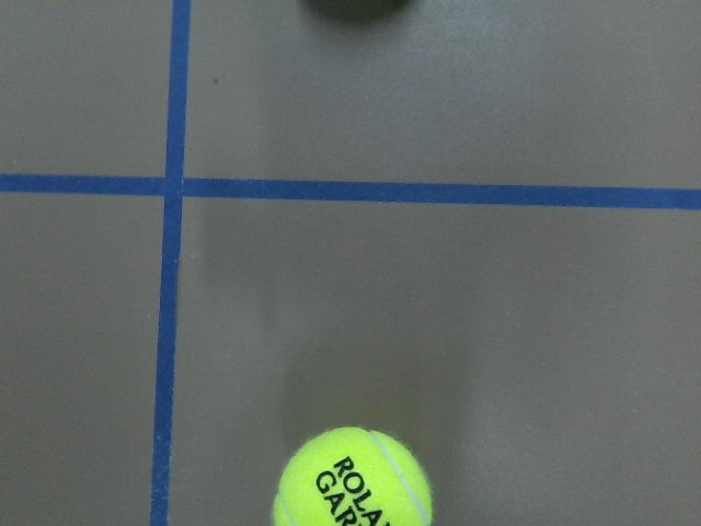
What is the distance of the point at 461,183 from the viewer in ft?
0.843

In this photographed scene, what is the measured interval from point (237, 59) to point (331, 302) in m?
0.138

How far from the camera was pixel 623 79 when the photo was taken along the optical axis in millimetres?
250

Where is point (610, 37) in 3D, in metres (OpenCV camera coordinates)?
(0.129, -0.111, 0.251)

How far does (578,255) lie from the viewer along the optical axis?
252mm

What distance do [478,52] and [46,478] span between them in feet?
1.064

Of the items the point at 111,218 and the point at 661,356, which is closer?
the point at 661,356

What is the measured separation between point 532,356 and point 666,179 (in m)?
0.110

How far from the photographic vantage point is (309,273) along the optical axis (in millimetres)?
264

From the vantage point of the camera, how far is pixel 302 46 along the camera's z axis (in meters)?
0.264

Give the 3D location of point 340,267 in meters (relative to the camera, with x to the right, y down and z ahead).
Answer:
(-0.006, 0.004, 0.262)

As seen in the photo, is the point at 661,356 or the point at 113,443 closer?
the point at 661,356

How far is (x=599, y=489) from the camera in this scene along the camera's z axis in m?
0.252

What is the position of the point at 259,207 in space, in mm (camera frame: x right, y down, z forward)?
(-48, -28, 266)

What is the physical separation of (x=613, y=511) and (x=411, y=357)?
0.414 feet

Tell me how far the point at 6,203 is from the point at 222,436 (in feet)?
0.576

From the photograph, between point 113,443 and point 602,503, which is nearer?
point 602,503

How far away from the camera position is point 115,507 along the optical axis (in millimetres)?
273

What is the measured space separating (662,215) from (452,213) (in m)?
0.102

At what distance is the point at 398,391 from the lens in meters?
0.260

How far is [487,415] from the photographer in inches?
10.10
